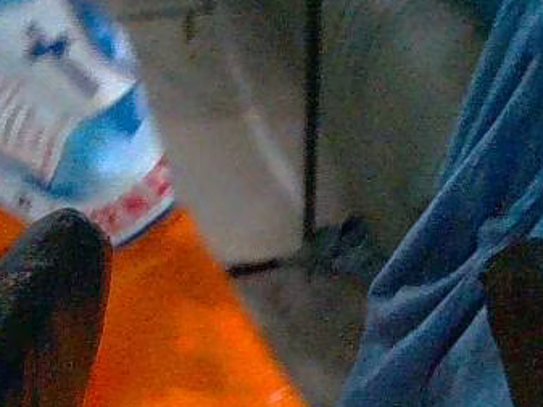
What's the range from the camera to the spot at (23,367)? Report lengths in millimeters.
66 millimeters
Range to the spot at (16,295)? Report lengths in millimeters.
73 millimeters
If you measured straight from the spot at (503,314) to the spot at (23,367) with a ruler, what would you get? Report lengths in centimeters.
7.1 centimeters
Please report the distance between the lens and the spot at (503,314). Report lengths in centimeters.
10.2 centimeters
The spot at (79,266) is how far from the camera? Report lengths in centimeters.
8.8 centimeters
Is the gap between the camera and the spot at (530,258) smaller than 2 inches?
No
